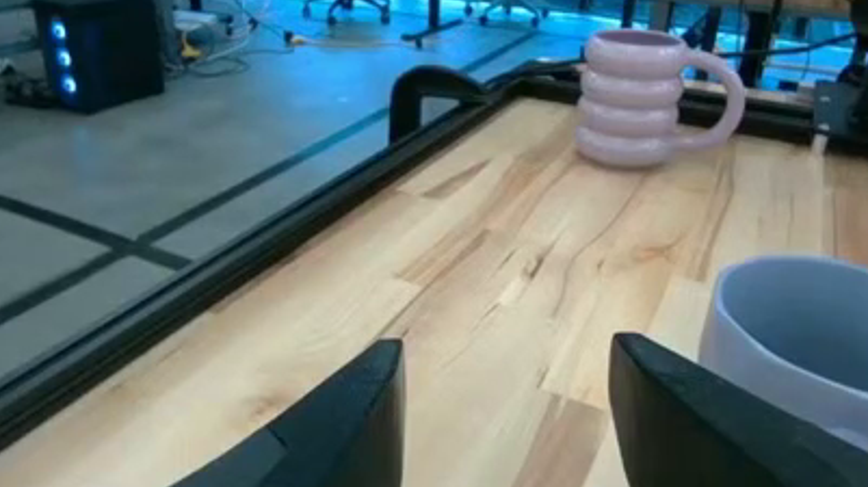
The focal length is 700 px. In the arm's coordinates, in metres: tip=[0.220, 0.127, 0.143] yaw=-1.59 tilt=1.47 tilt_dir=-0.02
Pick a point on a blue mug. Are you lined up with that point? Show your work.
Blue mug: pixel (858, 353)
Where the gripper would land, going straight down: below the image
Offset right in the image ≈ 0.152 m
Offset up in the image ≈ 0.132 m
Image right, in the arm's axes = (cos(yaw), sin(yaw)) = (cos(-1.59), sin(-1.59)) = (-0.019, -1.000)
Image up, in the arm's axes = (-sin(yaw), cos(yaw)) = (1.000, -0.019)
Move = offset right × image right + offset up × image up = 0.152 × (-0.019, -1.000) + 0.132 × (1.000, -0.019) = (0.129, -0.155) m
Goal = tip + move = (0.220, 0.127) + (0.129, -0.155) = (0.349, -0.028) m
Distance to move = √(0.129² + (-0.155)²) = 0.202 m
Lined up (within 0.02 m)? 0.202 ≥ 0.02, so no
